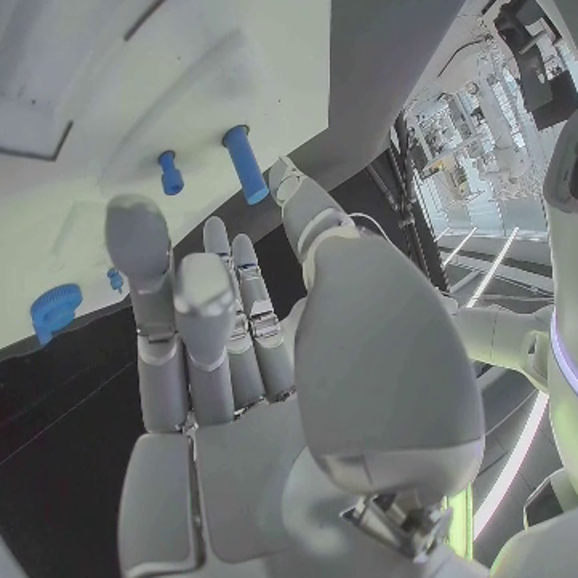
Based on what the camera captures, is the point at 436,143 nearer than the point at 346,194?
No

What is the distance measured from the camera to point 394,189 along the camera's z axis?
0.64 meters

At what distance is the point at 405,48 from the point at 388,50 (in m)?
0.03

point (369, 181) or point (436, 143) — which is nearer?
point (369, 181)

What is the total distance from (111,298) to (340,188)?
2.036 feet

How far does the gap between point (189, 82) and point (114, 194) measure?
8.0 centimetres

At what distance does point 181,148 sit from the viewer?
4.55 inches

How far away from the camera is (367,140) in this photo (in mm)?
348

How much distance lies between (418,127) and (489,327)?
332.8 centimetres

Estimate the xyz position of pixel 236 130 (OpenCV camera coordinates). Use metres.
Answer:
(-0.037, -0.084, 0.128)

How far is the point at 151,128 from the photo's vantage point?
3.44 inches

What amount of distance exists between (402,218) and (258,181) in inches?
25.03

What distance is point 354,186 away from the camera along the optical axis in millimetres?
634

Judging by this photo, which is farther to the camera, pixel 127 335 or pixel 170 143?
pixel 127 335

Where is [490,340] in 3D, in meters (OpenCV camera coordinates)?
(0.369, 0.084, 0.288)

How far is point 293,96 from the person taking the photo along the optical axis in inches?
5.38

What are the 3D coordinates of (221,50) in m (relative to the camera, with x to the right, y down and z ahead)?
(-0.033, -0.087, 0.074)

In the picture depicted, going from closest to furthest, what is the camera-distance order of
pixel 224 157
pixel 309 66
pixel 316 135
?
pixel 309 66
pixel 224 157
pixel 316 135

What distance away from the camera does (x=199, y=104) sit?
0.09 meters

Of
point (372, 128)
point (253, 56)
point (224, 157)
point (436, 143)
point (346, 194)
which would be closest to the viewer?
point (253, 56)

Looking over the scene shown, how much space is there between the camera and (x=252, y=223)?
0.43 meters

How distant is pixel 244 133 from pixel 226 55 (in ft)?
0.17

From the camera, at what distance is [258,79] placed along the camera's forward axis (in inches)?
4.10
